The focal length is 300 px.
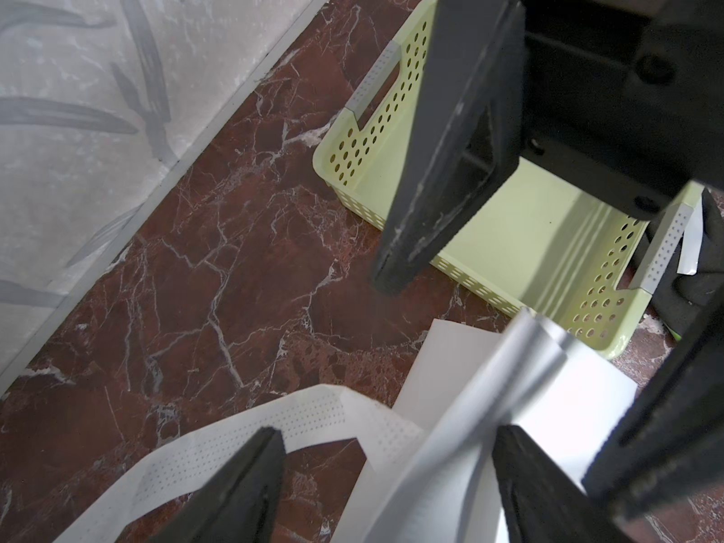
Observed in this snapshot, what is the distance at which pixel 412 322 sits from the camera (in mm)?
322

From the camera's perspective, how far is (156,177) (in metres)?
0.409

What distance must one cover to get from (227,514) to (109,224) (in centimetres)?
44.0

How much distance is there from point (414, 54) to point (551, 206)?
8.44 inches

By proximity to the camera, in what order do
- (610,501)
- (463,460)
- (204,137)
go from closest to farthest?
(610,501) → (463,460) → (204,137)

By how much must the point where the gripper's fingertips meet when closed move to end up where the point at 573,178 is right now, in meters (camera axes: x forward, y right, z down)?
(0.011, 0.071, -0.083)

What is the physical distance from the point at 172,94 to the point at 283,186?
15.8 cm

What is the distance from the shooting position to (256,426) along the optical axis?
16.8 cm

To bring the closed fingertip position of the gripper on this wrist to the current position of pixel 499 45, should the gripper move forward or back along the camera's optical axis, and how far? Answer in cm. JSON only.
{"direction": "back", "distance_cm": 2.7}

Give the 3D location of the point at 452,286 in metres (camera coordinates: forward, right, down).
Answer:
(0.322, 0.099, 0.015)

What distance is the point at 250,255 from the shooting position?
361 mm

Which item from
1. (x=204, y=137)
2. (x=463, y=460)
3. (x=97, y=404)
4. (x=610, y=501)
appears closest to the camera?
(x=610, y=501)

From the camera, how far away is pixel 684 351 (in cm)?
7.3

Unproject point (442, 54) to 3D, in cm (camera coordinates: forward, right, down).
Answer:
(7.5, 2.0, -5.1)

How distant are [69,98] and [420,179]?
0.383 m

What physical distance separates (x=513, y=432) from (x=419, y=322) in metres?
0.238

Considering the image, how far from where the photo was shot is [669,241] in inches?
8.86

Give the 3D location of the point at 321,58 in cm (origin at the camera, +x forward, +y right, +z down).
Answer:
(39.7, -5.1, -25.9)

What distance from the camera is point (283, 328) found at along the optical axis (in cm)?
34.1

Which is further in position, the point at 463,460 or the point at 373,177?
the point at 373,177

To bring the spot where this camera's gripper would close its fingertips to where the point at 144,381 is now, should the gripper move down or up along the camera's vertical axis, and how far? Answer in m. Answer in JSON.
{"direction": "down", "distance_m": 0.062}

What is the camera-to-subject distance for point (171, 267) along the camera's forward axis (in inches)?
14.62

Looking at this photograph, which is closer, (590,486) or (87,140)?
(590,486)

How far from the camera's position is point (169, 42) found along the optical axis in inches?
13.37

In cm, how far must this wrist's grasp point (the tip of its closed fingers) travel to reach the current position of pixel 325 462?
25.5

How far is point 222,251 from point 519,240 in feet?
1.100

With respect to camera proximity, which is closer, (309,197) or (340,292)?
(340,292)
